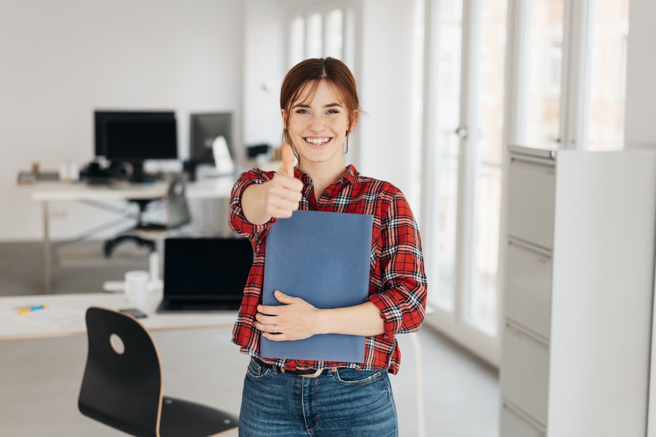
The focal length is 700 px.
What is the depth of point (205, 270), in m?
2.719
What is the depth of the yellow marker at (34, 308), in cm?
272.7
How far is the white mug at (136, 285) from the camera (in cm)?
280.9
